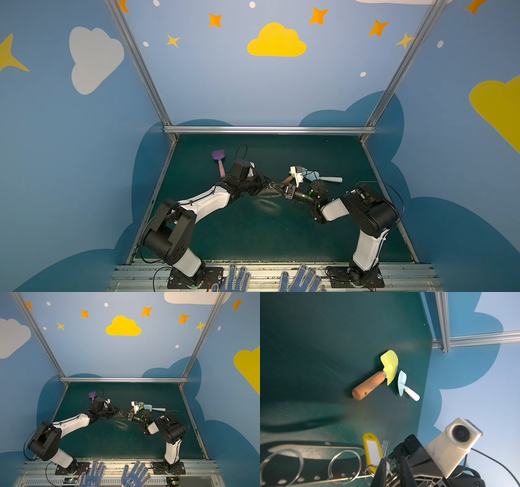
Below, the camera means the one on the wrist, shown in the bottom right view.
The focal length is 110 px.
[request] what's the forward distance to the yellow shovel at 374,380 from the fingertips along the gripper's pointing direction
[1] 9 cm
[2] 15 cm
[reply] [2] 15 cm
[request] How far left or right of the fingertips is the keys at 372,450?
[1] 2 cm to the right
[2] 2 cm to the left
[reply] [2] 2 cm to the left
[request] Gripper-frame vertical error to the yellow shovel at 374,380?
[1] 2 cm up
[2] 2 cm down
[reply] [1] 2 cm up
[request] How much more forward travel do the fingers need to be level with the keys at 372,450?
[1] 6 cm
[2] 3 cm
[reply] [2] 3 cm
